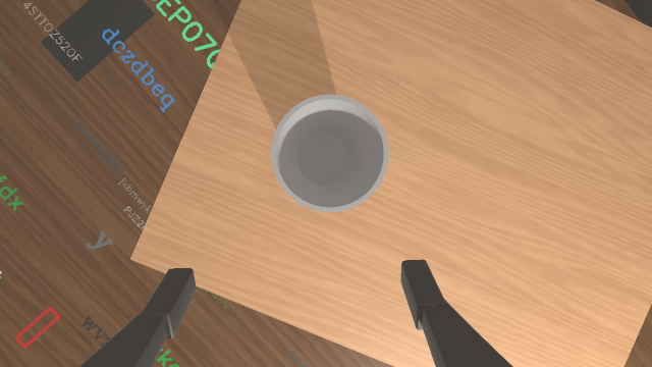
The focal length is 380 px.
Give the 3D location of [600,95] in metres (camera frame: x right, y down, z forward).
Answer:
(0.241, -0.077, 0.331)

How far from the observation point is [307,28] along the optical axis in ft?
1.038

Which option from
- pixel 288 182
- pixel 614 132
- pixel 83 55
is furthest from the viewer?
pixel 614 132

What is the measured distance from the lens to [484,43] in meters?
0.324

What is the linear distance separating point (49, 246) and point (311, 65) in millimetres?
263

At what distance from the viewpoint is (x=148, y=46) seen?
0.311 m

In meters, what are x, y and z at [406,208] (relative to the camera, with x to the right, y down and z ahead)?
(0.070, 0.021, 0.325)

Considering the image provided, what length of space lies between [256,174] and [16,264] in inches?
8.24

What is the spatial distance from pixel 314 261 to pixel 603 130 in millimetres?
278

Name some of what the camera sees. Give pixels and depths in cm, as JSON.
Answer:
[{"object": "cup", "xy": [329, 153], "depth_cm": 31.6}]

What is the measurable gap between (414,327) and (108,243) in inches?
10.58

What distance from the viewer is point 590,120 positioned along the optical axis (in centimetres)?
33.1

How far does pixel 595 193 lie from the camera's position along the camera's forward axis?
333mm

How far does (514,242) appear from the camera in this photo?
1.085ft

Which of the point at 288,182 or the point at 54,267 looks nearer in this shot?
the point at 288,182

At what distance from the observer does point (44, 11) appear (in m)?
0.306

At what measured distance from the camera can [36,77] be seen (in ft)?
1.007
